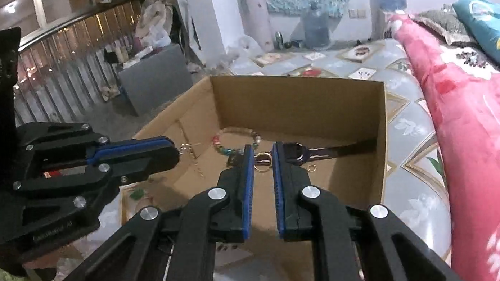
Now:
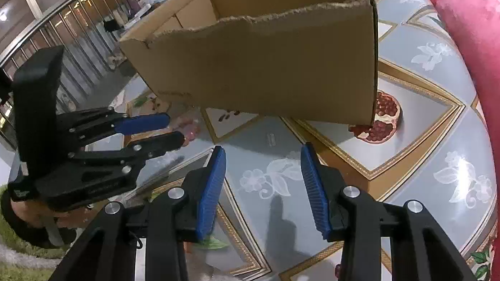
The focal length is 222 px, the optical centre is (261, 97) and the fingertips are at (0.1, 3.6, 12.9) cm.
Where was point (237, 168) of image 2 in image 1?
out of view
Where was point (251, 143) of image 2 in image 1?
[245, 278]
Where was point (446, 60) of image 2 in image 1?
[432, 216]
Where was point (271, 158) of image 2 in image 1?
out of view
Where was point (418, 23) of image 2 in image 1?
[416, 168]
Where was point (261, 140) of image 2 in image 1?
[254, 277]
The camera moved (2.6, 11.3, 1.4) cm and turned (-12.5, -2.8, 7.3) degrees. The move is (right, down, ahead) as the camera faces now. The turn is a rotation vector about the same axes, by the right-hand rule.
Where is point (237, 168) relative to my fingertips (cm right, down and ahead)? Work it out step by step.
Same point in image 1: out of view, so can't triangulate
Depth by eye ≈ 19.1 cm
Right of the camera ≈ -2.2 cm
Down from the camera ≈ 6.4 cm
Offset = (right, down, depth) − fingertips = (-2.2, 6.4, 19.1) − (0.1, 3.6, 12.9) = (-2.3, 2.8, 6.2) cm
Between the fingers? no
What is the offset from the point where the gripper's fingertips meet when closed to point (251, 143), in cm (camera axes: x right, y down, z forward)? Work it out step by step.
Same point in image 1: (245, 278)
Lens distortion: too large to triangulate
Depth by eye ≈ 20.7 cm
Right of the camera = (x − centre x) × depth / focal length = (251 − 261) × 20.7 / 222 = -0.9 cm
Down from the camera = (y − centre y) × depth / focal length = (143 − 97) × 20.7 / 222 = 4.3 cm
Offset = (right, down, depth) − fingertips = (-0.9, 4.3, 20.7) − (0.1, 3.6, 12.9) = (-1.0, 0.7, 7.8) cm
Between the fingers? no
